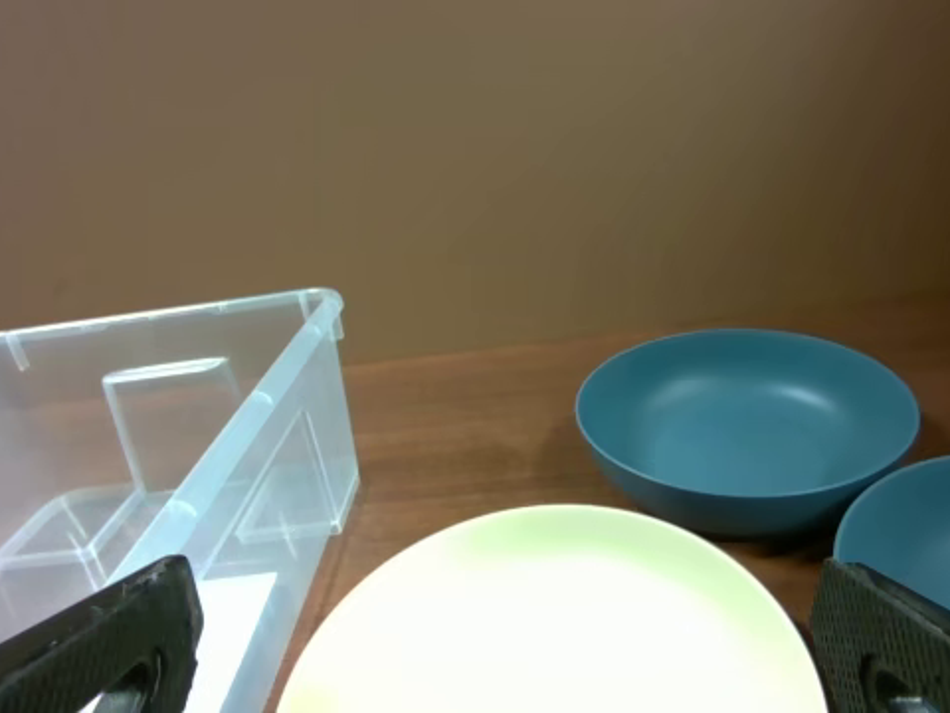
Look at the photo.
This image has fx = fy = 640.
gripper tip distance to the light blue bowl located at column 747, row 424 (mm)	384
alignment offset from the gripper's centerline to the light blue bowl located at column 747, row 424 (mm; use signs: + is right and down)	154, 158
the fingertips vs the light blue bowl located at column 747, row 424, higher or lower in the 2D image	lower
